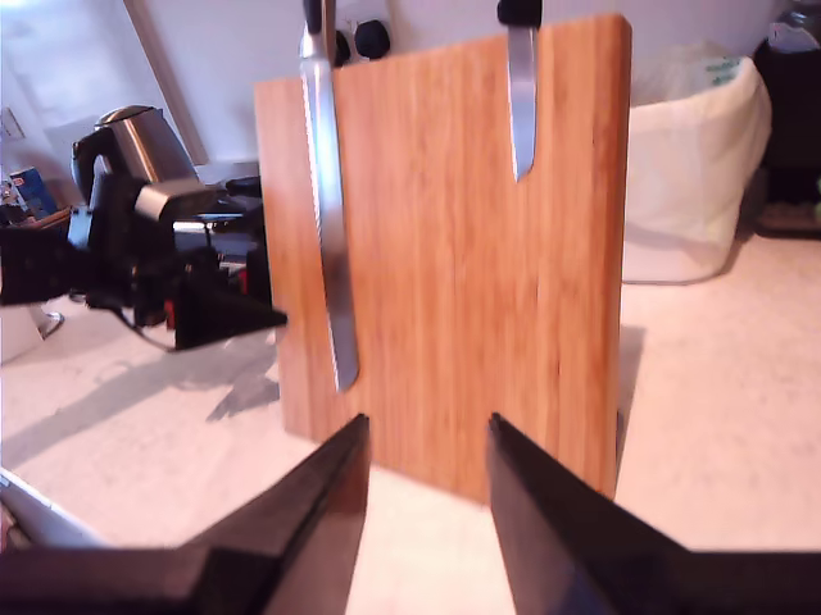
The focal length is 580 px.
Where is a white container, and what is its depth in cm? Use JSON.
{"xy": [699, 140], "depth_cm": 46.5}
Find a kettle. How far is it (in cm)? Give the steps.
Position in the image: (137, 146)
Edges: (72, 162), (176, 138)
Size in the image = sqrt((176 - 72)^2 + (162 - 138)^2) = 107 px
True size: about 17.6 cm
Depth = focal length * true size / size in the image = 580 * 17.6 / 107 = 95.4 cm
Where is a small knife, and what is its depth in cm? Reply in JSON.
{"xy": [522, 124], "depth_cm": 30.6}
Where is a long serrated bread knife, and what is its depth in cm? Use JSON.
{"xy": [314, 67], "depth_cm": 38.5}
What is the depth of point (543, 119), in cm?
29.9
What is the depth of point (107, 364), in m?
0.722
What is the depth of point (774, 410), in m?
0.391
